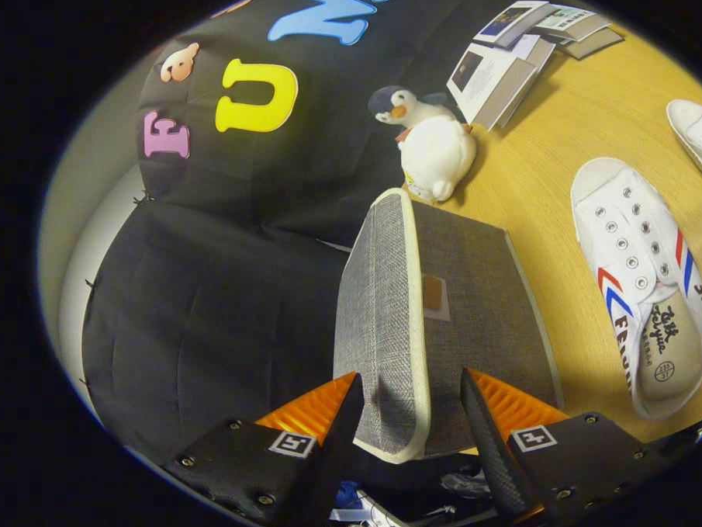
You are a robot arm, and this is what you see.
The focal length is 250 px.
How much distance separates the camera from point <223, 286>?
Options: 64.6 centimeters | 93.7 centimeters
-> 93.7 centimeters
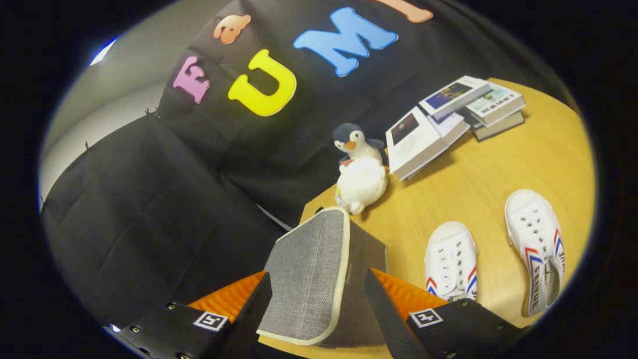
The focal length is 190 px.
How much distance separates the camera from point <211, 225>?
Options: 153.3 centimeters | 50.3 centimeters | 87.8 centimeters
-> 87.8 centimeters
